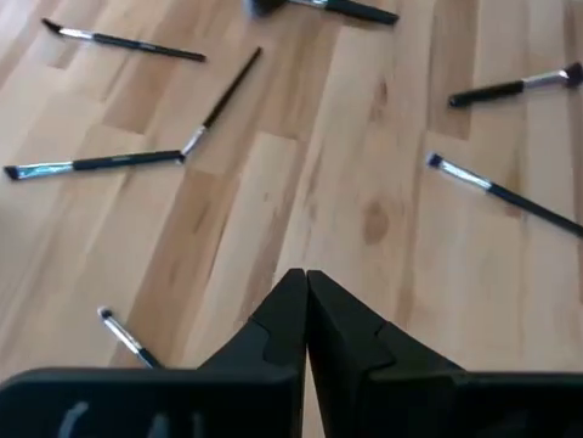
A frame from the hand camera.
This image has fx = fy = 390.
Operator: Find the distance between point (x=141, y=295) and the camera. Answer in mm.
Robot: 264
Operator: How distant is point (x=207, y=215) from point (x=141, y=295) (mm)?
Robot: 73
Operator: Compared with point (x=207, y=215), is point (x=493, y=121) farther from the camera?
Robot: Yes.
